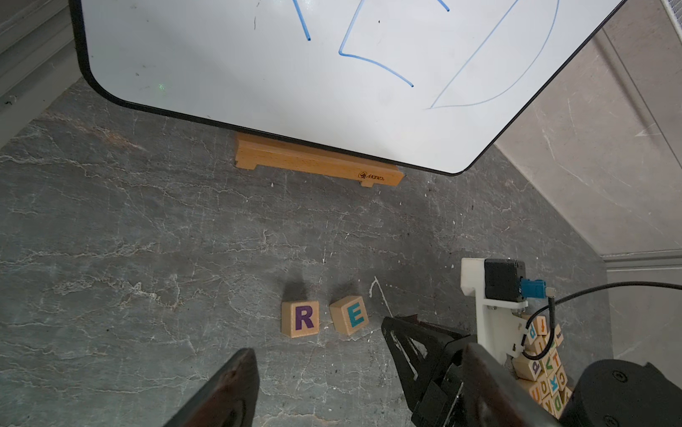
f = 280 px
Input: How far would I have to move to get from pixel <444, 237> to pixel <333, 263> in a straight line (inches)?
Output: Approximately 8.1 inches.
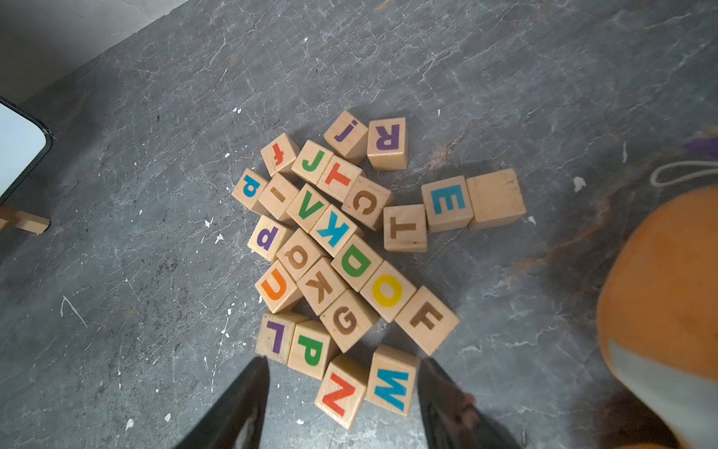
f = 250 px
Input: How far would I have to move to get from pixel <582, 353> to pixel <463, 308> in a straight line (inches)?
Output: Approximately 2.9 inches.
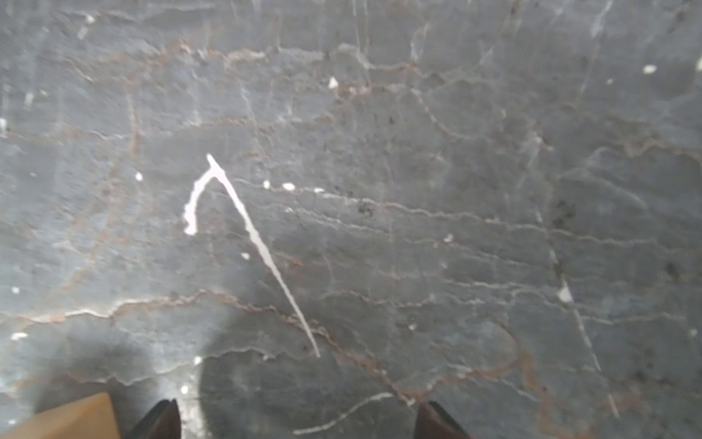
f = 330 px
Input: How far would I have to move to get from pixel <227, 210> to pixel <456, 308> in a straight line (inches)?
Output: Approximately 3.1 inches.
